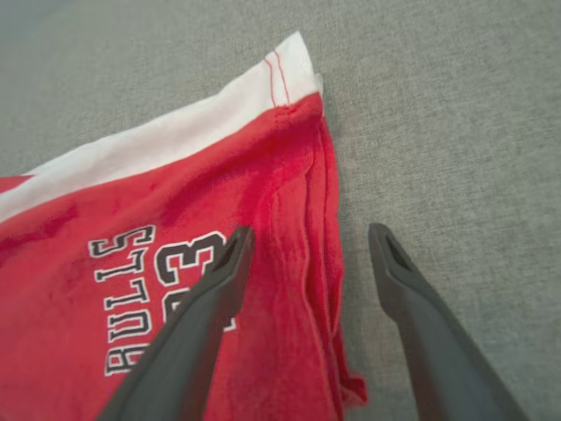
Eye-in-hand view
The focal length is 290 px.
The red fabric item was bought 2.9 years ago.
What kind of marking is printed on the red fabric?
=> White lettering with dark outlines
What's the camera's distance to the point at (3, 285)?
=> Roughly 5.3 inches
Measure the point at pixel (509, 147) to the point at (3, 285), straight line.
=> Roughly 8.7 inches
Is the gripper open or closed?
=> The gripper is open.
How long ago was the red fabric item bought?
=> It was bought 2.9 years ago.
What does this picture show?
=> A gripper's two dark fingers are over a folded red and white piece of fabric with printed lettering, lying on a grey surface.
camera to the point at pixel (509, 147) distance pls
=> Roughly 3.7 inches
